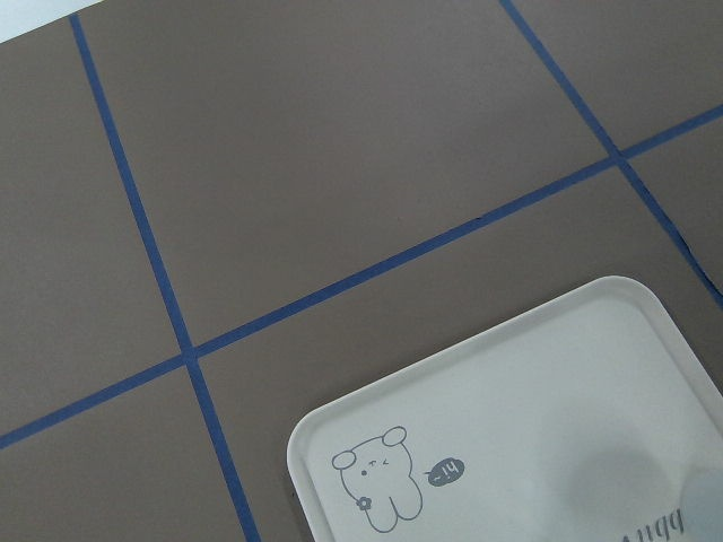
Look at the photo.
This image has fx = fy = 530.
For this image, determine the depth of the point at (503, 281). Answer in cm. Round it. Spell it out.
forty-three centimetres
For this image, determine the depth of the point at (183, 378). Answer in cm. Round it. Spell it out.
forty-two centimetres
For this image, determine the depth of the point at (1, 446). Answer in cm. Round it. Spell it out.
forty-one centimetres
For this image, determine the depth of the point at (184, 473). Answer in cm. Round it. Spell it out.
forty centimetres
For this image, determine the depth of the point at (679, 445). Answer in cm. Round it. Spell it out.
thirty-eight centimetres
For this image, determine the depth of the point at (205, 172). Answer in cm. Round it. Spell it out.
forty-eight centimetres
Please report the distance between the lens and the point at (449, 89). Answer in cm. Round it. Spell it out.
forty-nine centimetres
